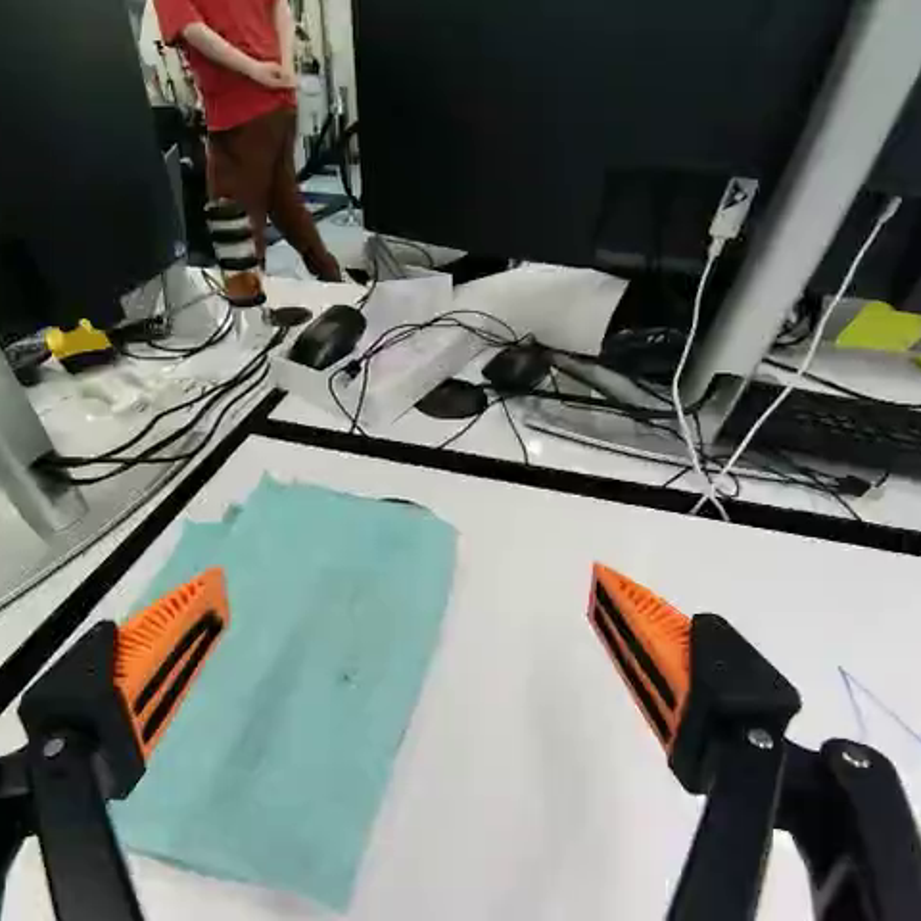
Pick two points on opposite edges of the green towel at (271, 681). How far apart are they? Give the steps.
True size: about 25.6 cm
Endpoints: (218, 878), (325, 487)
Size in pixels = sqrt((325 - 218)^2 + (878 - 487)^2) = 405 px
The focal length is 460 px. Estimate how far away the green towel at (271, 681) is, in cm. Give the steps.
Distance from the camera = focal length * true size / size in pixels = 460 * 25.6 / 405 = 29.1 cm
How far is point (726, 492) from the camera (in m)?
0.421
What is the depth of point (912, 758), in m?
0.258
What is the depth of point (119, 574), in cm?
41.9
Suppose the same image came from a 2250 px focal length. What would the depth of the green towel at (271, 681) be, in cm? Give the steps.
Distance from the camera = focal length * true size / size in pixels = 2250 * 25.6 / 405 = 142.2 cm
